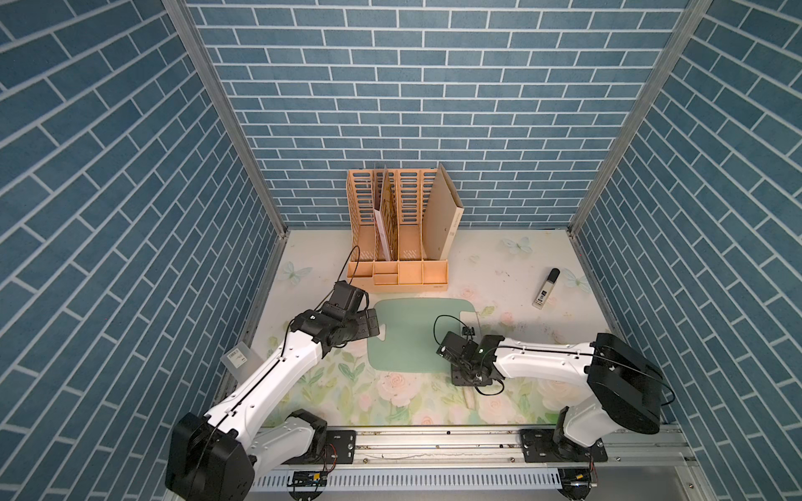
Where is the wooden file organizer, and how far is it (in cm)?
(386, 223), 92.4 cm
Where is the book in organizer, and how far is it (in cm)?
(385, 218), 91.1 cm
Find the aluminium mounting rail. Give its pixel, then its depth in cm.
(481, 462), 74.2 cm
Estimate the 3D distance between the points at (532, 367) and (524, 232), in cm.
78.3
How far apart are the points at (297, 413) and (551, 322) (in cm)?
76.6
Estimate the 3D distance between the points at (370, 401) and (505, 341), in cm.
42.8
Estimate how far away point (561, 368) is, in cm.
49.9
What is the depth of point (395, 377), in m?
0.862
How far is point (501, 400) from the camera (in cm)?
82.9
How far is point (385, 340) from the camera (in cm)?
93.4
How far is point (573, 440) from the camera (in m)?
0.631
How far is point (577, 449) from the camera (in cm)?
64.6
